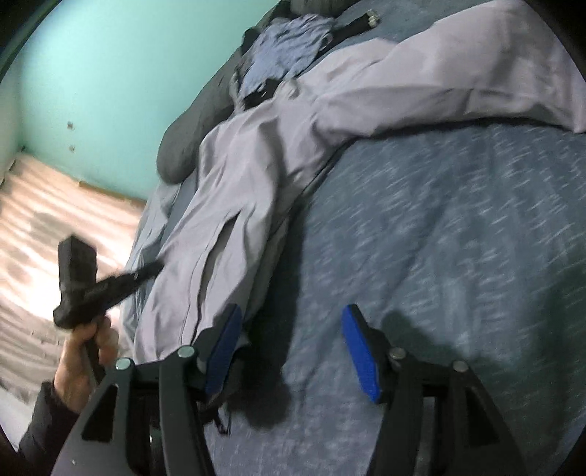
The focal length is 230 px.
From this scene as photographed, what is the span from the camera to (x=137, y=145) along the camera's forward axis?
1.228 metres

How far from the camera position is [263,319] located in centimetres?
20.9

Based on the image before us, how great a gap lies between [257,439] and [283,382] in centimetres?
7.7

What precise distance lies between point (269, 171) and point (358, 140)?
0.285 feet

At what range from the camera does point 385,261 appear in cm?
13.5

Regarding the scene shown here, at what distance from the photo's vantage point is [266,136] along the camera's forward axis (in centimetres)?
21.6

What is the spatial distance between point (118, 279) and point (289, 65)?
0.596 meters

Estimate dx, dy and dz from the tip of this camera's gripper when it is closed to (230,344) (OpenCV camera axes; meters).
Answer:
(-0.030, 0.007, -0.032)

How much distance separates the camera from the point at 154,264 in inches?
10.35

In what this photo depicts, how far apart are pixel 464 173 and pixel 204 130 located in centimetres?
101.4

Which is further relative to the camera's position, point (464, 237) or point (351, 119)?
point (351, 119)

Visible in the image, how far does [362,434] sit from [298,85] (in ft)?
1.381

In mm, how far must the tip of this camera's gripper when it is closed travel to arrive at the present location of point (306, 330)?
45

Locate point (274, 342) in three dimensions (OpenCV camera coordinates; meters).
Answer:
(-0.016, 0.079, 0.186)

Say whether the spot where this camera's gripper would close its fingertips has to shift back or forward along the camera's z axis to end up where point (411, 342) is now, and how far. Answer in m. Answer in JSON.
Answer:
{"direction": "back", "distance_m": 0.024}

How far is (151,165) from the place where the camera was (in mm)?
1422

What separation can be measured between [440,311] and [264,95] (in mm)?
536

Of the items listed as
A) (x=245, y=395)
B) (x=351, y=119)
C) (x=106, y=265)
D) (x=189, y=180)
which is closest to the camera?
(x=351, y=119)

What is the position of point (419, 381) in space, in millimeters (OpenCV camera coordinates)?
(43, 44, 59)

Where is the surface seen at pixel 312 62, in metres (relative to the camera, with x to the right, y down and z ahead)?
(0.049, -0.453, 0.399)

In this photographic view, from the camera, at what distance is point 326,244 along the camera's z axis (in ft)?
0.586

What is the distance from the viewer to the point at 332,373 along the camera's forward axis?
0.139 meters

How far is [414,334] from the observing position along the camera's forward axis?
106mm

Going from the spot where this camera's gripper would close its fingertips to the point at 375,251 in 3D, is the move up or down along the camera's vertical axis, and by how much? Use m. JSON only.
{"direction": "up", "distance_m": 0.037}

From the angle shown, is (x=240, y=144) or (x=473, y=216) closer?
(x=473, y=216)

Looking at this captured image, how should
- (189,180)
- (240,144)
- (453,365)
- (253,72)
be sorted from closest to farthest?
(453,365) → (240,144) → (253,72) → (189,180)

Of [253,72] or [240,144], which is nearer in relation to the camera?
[240,144]
